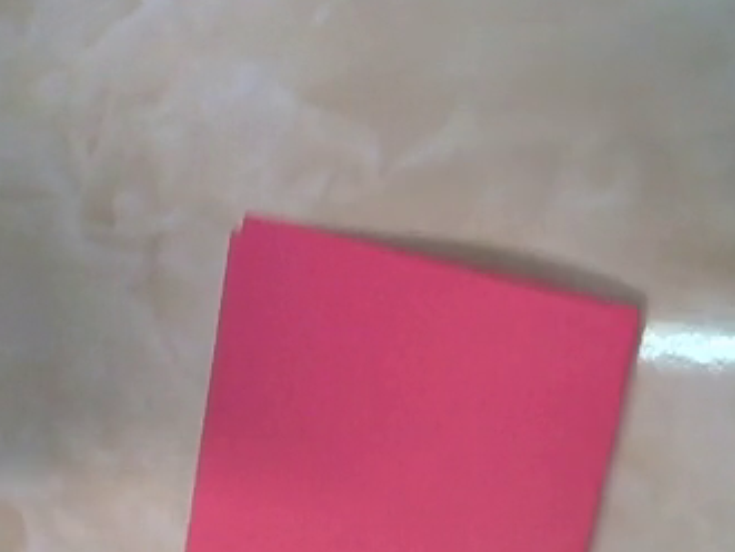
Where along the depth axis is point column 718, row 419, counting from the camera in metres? Roughly 0.156 m
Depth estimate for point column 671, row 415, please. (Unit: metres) Roughly 0.159 m
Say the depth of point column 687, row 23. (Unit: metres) Roughly 0.158 m
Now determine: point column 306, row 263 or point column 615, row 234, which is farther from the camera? Point column 306, row 263
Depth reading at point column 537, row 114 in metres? Roughly 0.171 m
